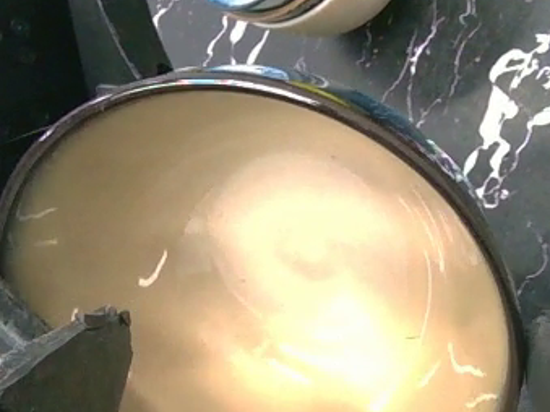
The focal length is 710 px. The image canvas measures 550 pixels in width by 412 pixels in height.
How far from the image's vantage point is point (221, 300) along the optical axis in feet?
0.605

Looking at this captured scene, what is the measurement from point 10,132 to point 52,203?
0.207ft

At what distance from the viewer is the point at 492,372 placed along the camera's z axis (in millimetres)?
145

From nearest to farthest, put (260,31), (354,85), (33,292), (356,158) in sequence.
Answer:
(356,158) → (33,292) → (354,85) → (260,31)

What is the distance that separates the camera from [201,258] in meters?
0.180

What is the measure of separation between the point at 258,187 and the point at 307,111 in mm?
30

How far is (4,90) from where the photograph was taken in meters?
0.216

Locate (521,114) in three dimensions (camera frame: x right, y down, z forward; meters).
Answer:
(0.124, -0.046, 0.343)

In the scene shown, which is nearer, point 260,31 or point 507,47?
point 507,47

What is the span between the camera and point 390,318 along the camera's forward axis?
0.166 meters

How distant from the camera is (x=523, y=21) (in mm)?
351

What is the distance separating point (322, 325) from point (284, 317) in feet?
0.033

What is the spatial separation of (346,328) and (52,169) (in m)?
0.077

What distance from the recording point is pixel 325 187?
0.520 feet

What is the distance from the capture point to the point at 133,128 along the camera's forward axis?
154mm

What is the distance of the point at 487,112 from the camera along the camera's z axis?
1.169ft

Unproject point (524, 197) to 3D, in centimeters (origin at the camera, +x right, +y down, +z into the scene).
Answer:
(12.3, -0.5, 33.4)

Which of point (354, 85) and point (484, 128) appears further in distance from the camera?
point (354, 85)

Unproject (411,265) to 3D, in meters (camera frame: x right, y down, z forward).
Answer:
(0.031, 0.013, 0.155)

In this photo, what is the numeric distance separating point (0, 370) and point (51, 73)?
13.9 centimetres

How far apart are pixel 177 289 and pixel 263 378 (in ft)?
0.108

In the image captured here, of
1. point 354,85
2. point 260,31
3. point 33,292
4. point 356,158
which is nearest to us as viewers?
point 356,158

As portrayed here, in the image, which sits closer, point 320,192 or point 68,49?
point 320,192
